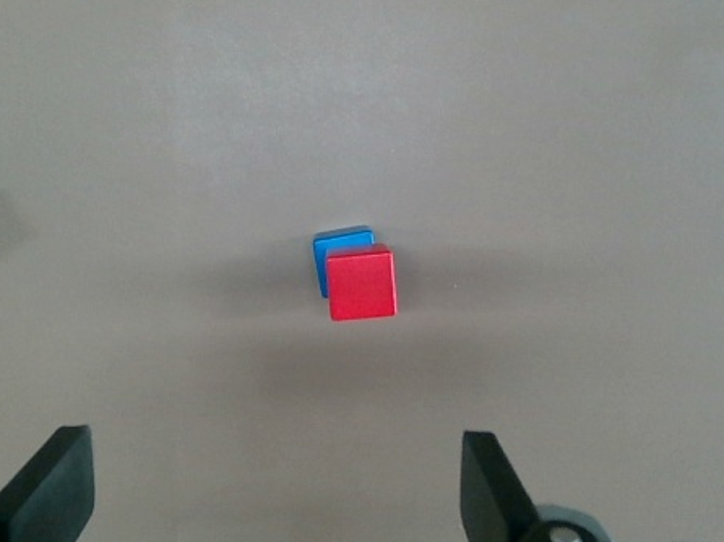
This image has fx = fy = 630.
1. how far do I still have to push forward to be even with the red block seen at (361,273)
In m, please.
It's 0.295 m.
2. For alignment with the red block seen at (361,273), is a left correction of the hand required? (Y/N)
N.
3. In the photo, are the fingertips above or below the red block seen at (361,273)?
The fingertips appear below the red block seen at (361,273) in the photo.
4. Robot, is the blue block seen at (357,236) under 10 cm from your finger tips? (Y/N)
N.
